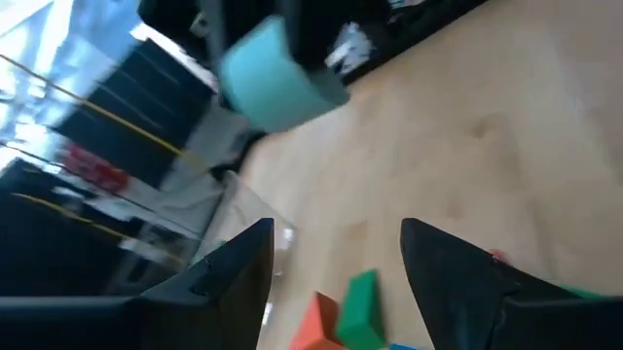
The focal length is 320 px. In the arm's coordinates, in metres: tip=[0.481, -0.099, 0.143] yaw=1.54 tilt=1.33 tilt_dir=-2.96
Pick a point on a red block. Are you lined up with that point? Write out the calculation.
Red block: pixel (314, 336)
Going straight down, the gripper lands: below the image
Error right in the image ~ -0.116 m
Error up in the image ~ 0.042 m
Image right, in the arm's axes = (cos(yaw), sin(yaw)) = (cos(1.54), sin(1.54)) = (0.031, 1.000)
Image up, in the arm's axes = (-sin(yaw), cos(yaw)) = (-1.000, 0.031)
Move = error right * image right + error up * image up = -0.116 * (0.031, 1.000) + 0.042 * (-1.000, 0.031) = (-0.046, -0.115) m
Goal = tip + move = (0.481, -0.099) + (-0.046, -0.115) = (0.435, -0.214) m
Length of the move = sqrt((-0.046)**2 + (-0.115)**2) = 0.124 m
Lined up (within 0.02 m)? 0.124 >= 0.02, so no
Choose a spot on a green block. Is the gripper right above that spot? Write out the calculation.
Green block: pixel (360, 333)
Going straight down, the gripper lands: below the image
Error right in the image ~ -0.080 m
Error up in the image ~ 0.038 m
Image right, in the arm's axes = (cos(yaw), sin(yaw)) = (cos(1.54), sin(1.54)) = (0.031, 1.000)
Image up, in the arm's axes = (-sin(yaw), cos(yaw)) = (-1.000, 0.031)
Move = error right * image right + error up * image up = -0.080 * (0.031, 1.000) + 0.038 * (-1.000, 0.031) = (-0.040, -0.079) m
Goal = tip + move = (0.481, -0.099) + (-0.040, -0.079) = (0.441, -0.178) m
Length of the move = sqrt((-0.040)**2 + (-0.079)**2) = 0.089 m
Lined up (within 0.02 m)? 0.089 >= 0.02, so no
